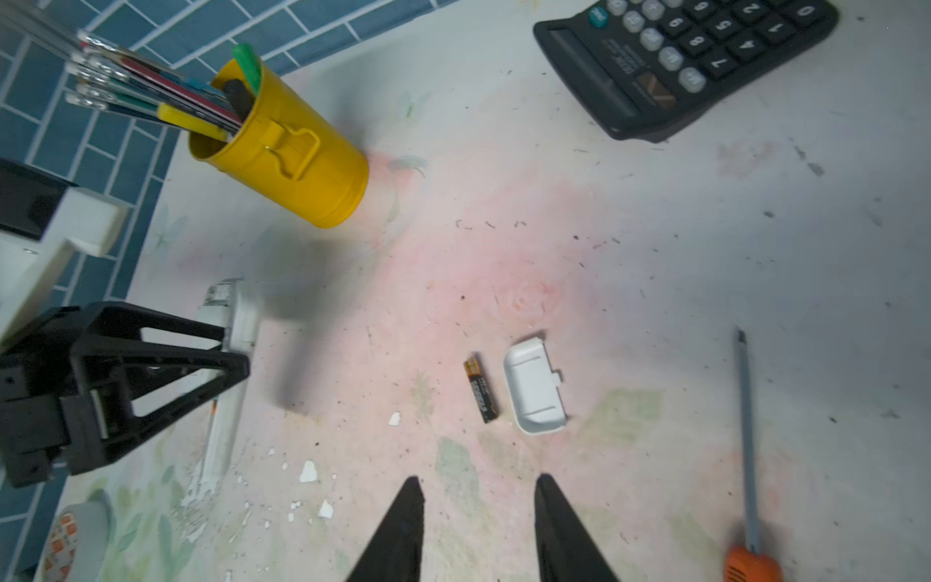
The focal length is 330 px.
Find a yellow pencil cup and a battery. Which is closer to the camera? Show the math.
Yellow pencil cup: at (289, 156), depth ≈ 27.1 cm
Battery: at (480, 389), depth ≈ 23.1 cm
Comparison: 23.1 < 27.1
Answer: battery
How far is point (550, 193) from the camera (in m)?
0.25
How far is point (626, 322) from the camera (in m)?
0.21
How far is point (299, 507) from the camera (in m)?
0.29
